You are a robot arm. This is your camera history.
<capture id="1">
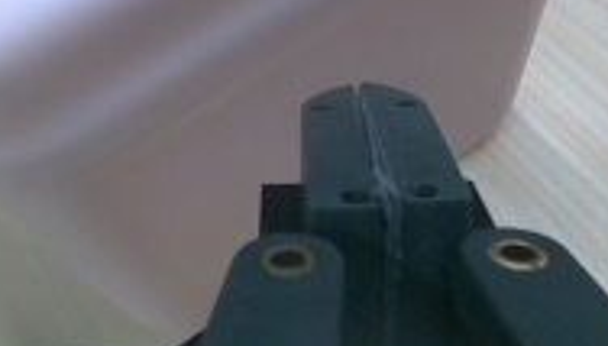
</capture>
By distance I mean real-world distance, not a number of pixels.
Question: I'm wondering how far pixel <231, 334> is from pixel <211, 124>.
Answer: Around 0.072 metres

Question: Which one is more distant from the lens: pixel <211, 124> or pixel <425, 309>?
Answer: Pixel <211, 124>

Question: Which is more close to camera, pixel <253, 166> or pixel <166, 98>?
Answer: Pixel <166, 98>

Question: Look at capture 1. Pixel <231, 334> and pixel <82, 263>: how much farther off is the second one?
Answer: Around 0.091 metres

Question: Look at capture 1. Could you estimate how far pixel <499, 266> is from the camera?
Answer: Around 0.071 metres

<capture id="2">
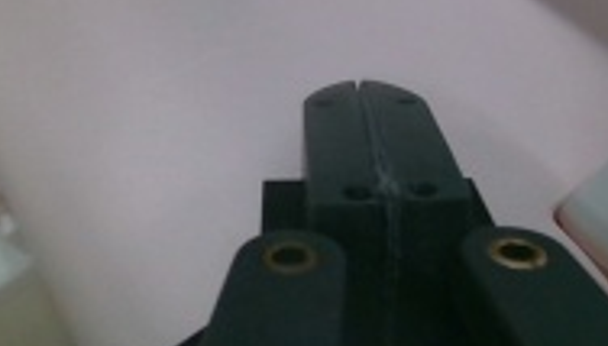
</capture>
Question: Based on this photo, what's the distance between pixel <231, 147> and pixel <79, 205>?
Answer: Around 0.028 metres

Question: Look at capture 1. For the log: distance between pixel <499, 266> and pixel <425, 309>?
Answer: Around 0.014 metres

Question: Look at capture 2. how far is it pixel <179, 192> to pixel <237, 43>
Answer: Around 0.041 metres

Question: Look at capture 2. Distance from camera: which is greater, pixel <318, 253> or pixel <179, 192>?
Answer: Pixel <179, 192>

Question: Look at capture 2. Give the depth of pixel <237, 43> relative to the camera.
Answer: Around 0.146 metres

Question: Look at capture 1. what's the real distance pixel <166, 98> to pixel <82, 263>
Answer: Around 0.055 metres

